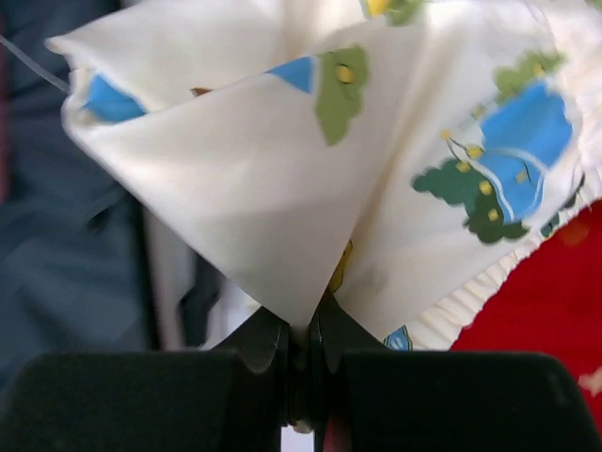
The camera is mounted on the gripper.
Prompt: From this vantage point, how far off is the surface at (x=68, y=283)? Answer in a sentence.
Response: Its depth is about 39.5 cm.

Prompt: Determine whether the surface at (x=2, y=209) is located at a distance greater than 80 cm from the camera.
Response: No

Prompt: The surface at (x=80, y=280) — depth? Tell me briefly.
Response: Estimated at 38.8 cm.

